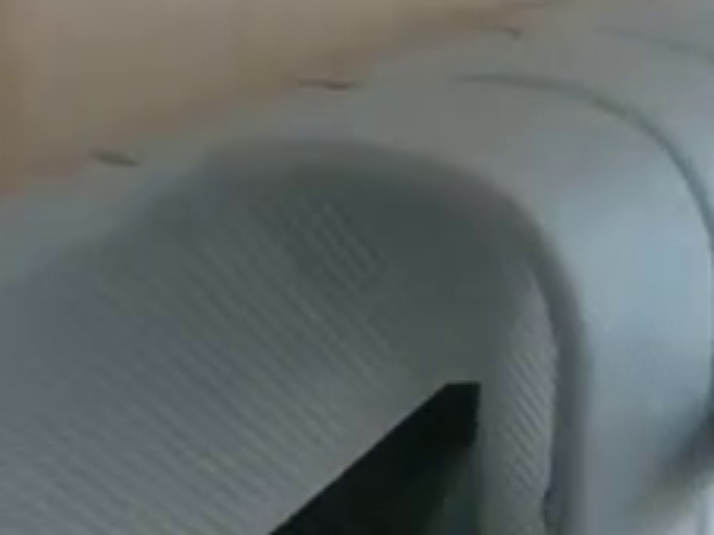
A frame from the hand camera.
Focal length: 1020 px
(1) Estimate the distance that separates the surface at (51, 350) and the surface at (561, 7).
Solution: It comes to 0.089 meters.
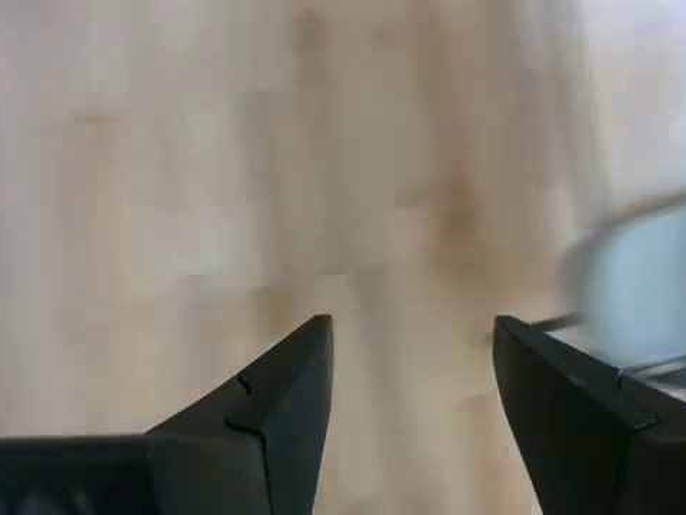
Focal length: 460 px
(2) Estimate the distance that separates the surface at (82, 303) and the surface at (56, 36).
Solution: It comes to 0.197 meters.
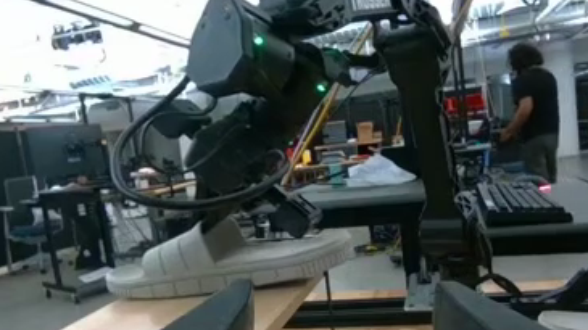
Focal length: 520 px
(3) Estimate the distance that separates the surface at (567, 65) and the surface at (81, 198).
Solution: It comes to 4.559 meters.
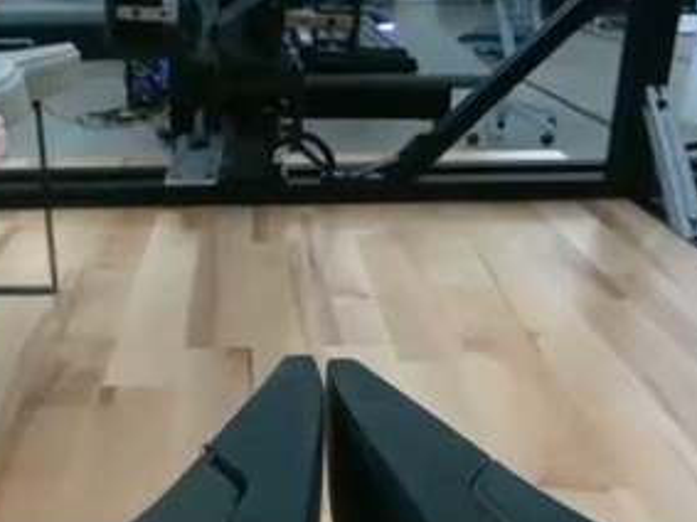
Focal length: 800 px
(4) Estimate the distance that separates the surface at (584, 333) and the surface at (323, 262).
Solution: It comes to 0.231 meters.
